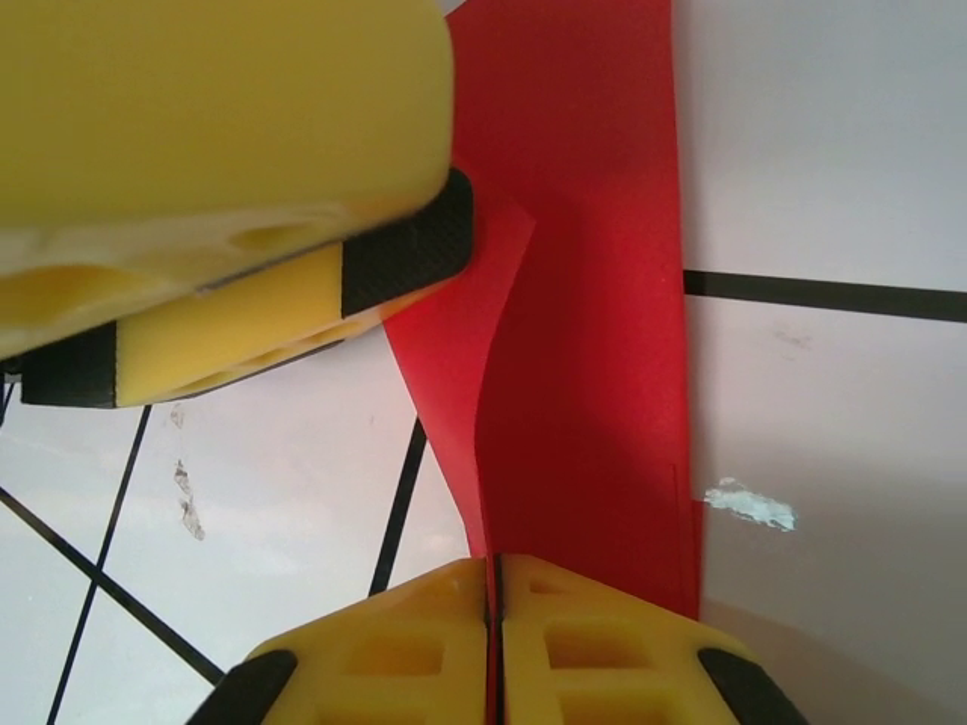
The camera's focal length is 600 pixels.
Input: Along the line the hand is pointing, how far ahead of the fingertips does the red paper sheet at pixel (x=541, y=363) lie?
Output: 23 millimetres
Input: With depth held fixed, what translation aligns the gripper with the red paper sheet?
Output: 8 millimetres to the right, then 28 millimetres up
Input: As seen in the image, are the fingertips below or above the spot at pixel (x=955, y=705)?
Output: above
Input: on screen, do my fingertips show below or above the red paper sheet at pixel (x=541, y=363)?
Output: below
